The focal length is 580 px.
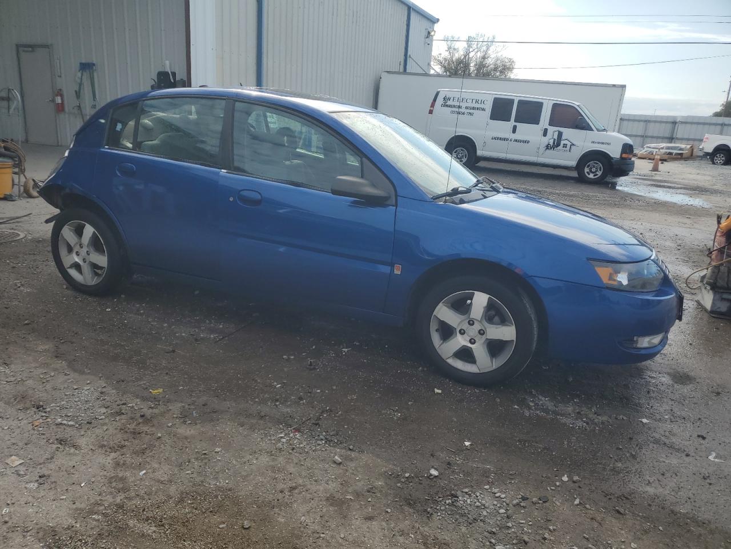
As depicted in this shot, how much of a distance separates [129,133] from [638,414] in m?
4.03

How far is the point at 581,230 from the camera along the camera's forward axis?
3.65 m

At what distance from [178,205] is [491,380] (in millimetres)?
2449

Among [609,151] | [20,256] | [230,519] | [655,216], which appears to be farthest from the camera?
[609,151]

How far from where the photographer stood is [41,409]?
3059 mm

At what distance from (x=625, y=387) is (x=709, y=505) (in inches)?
47.5

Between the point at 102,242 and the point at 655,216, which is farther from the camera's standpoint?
the point at 655,216

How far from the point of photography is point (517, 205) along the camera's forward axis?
395 centimetres

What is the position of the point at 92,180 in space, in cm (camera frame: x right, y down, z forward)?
(-207, -71, 441)

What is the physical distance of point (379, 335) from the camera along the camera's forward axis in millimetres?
4344

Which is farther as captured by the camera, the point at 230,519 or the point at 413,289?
the point at 413,289

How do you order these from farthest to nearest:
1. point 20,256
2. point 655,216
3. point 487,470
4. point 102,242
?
point 655,216
point 20,256
point 102,242
point 487,470

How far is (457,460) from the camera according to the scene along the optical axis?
2.87 metres

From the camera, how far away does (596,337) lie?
3373 millimetres

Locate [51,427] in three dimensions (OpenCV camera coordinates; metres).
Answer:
(-1.57, 0.76, 2.91)

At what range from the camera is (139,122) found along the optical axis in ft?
14.4

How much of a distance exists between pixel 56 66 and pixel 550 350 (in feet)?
46.0

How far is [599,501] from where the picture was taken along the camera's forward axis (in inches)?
104

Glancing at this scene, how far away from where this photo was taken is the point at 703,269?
5.56m

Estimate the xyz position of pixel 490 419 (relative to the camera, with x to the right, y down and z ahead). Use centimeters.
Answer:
(70, 81, 327)

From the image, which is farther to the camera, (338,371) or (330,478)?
(338,371)

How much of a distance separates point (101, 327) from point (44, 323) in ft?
1.34

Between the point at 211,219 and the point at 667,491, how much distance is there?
10.3 ft
